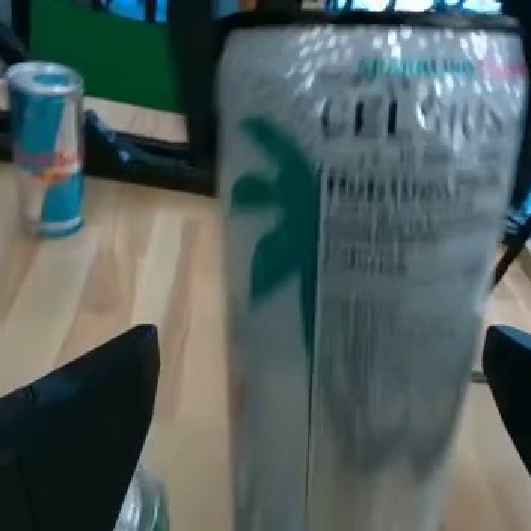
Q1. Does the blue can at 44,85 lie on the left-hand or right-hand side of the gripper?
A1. Left

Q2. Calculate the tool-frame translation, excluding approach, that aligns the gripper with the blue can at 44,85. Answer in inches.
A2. 7.3 in to the left, 2.3 in up

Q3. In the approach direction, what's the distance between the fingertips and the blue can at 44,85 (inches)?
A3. 11.0 in

